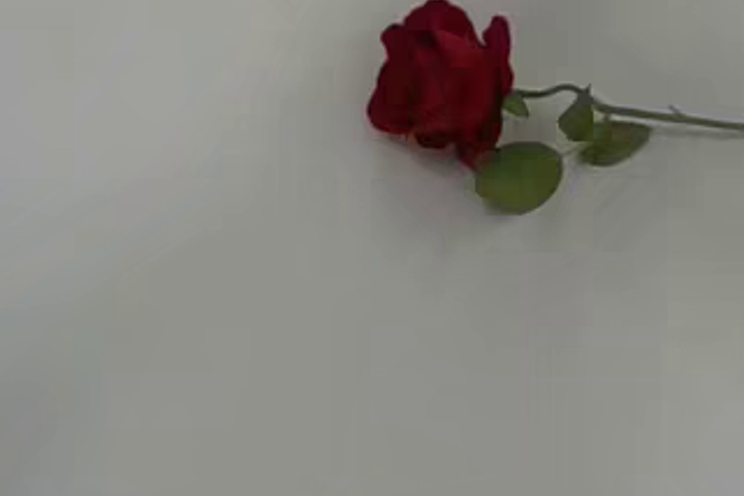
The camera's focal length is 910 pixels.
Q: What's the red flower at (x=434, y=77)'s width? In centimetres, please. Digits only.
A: 7
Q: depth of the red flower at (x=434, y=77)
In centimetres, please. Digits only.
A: 49
